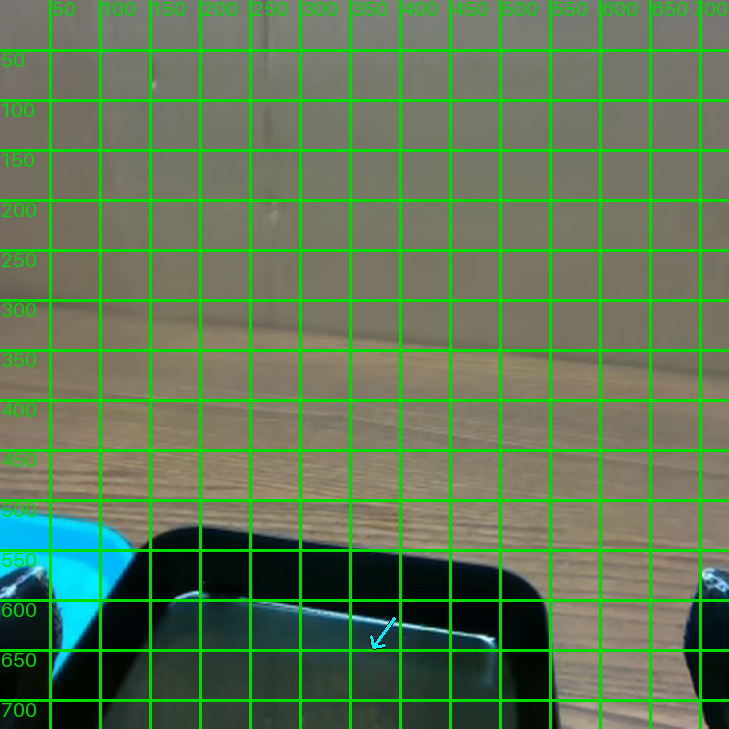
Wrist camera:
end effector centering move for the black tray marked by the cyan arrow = 0.1 inches right / 7.0 inches down
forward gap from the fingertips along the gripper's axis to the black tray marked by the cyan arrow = 6.0 inches
